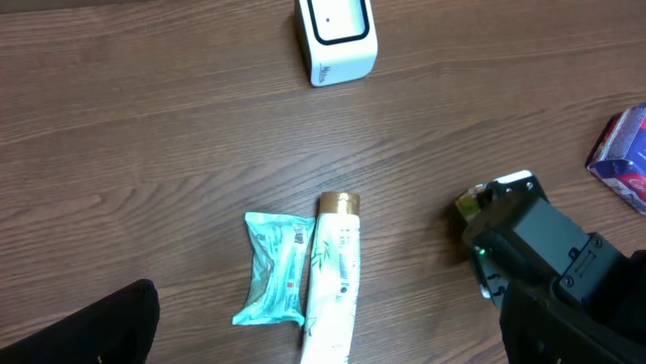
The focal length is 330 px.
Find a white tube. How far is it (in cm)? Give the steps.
Position in the image: (335, 267)
Edge pixels: (310, 277), (358, 281)
Size in pixels = √((358 − 310)² + (281 − 277)²) = 48 px
True size ≈ 5.5 cm
Depth = focal length × true size ÷ size in pixels = 330 × 5.5 ÷ 48 = 37.8 cm
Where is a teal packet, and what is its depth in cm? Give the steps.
Position in the image: (279, 232)
Edge pixels: (268, 323), (279, 215)
Size in pixels = √((279 − 268)² + (323 − 215)²) = 109 px
True size ≈ 12.1 cm
Depth = focal length × true size ÷ size in pixels = 330 × 12.1 ÷ 109 = 36.6 cm
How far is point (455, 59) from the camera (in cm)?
49.9
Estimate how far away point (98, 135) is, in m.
0.401
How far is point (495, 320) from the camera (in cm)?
9.0
